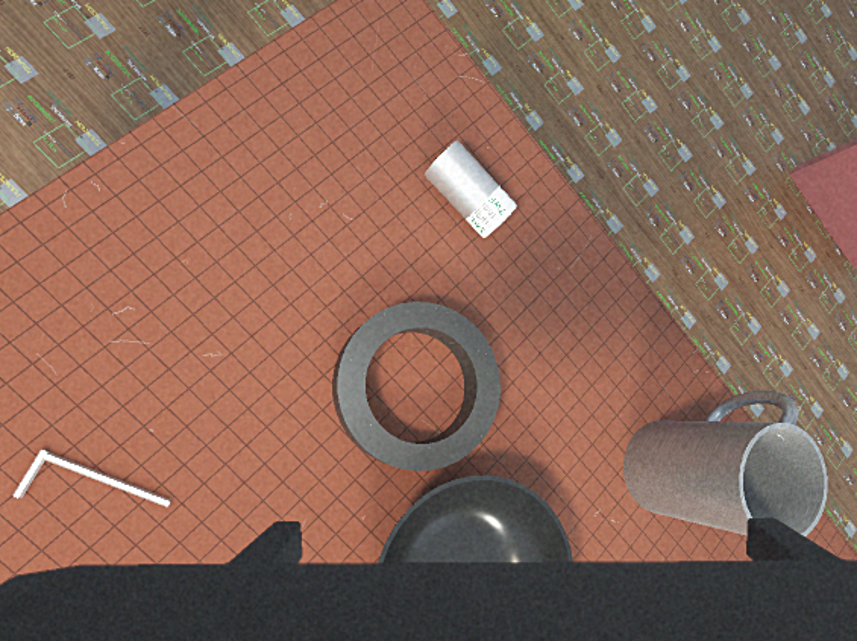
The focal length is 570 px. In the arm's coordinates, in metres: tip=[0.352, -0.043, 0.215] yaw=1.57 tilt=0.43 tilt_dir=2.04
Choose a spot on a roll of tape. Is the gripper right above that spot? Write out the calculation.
Roll of tape: pixel (472, 370)
Spot straight below the gripper: (347, 458)
Gap right in the picture ≈ 0.082 m
Gap up in the picture ≈ 0.058 m
Picture right, in the arm's axes = (cos(yaw), sin(yaw)) = (cos(1.57), sin(1.57)) = (0.001, 1.000)
Picture up, in the arm's axes = (-sin(yaw), cos(yaw)) = (-1.000, 0.001)
Move = gap right × picture right + gap up × picture up = 0.082 × (0.001, 1.000) + 0.058 × (-1.000, 0.001) = (-0.058, 0.082) m
Target = tip + move = (0.352, -0.043) + (-0.058, 0.082) = (0.294, 0.039) m
Length of the move = √((-0.058)² + 0.082²) = 0.100 m
Lined up (within 0.02 m)? 0.100 ≥ 0.02, so no
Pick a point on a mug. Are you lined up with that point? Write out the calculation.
Mug: pixel (713, 465)
Spot straight below the gripper: (347, 458)
Gap right in the picture ≈ 0.217 m
Gap up in the picture ≈ -0.007 m
Picture right, in the arm's axes = (cos(yaw), sin(yaw)) = (cos(1.57), sin(1.57)) = (0.001, 1.000)
Picture up, in the arm's axes = (-sin(yaw), cos(yaw)) = (-1.000, 0.001)
Move = gap right × picture right + gap up × picture up = 0.217 × (0.001, 1.000) + (-0.007) × (-1.000, 0.001) = (0.007, 0.217) m
Target = tip + move = (0.352, -0.043) + (0.007, 0.217) = (0.359, 0.174) m
Length of the move = √(0.007² + 0.217²) = 0.217 m
Lined up (within 0.02 m)? 0.217 ≥ 0.02, so no
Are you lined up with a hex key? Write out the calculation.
Hex key: pixel (84, 472)
Spot straight below the gripper: (347, 458)
Gap right in the picture ≈ -0.147 m
Gap up in the picture ≈ -0.001 m
Picture right, in the arm's axes = (cos(yaw), sin(yaw)) = (cos(1.57), sin(1.57)) = (0.001, 1.000)
Picture up, in the arm's axes = (-sin(yaw), cos(yaw)) = (-1.000, 0.001)
Move = gap right × picture right + gap up × picture up = -0.147 × (0.001, 1.000) + (-0.001) × (-1.000, 0.001) = (0.001, -0.147) m
Target = tip + move = (0.352, -0.043) + (0.001, -0.147) = (0.353, -0.190) m
Length of the move = √(0.001² + (-0.147)²) = 0.147 m
Lined up (within 0.02 m)? 0.147 ≥ 0.02, so no
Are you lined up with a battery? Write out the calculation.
Battery: pixel (469, 188)
Spot straight below the gripper: (347, 458)
Gap right in the picture ≈ 0.077 m
Gap up in the picture ≈ 0.181 m
Picture right, in the arm's axes = (cos(yaw), sin(yaw)) = (cos(1.57), sin(1.57)) = (0.001, 1.000)
Picture up, in the arm's axes = (-sin(yaw), cos(yaw)) = (-1.000, 0.001)
Move = gap right × picture right + gap up × picture up = 0.077 × (0.001, 1.000) + 0.181 × (-1.000, 0.001) = (-0.181, 0.077) m
Target = tip + move = (0.352, -0.043) + (-0.181, 0.077) = (0.171, 0.034) m
Length of the move = √((-0.181)² + 0.077²) = 0.197 m
Lined up (within 0.02 m)? 0.197 ≥ 0.02, so no
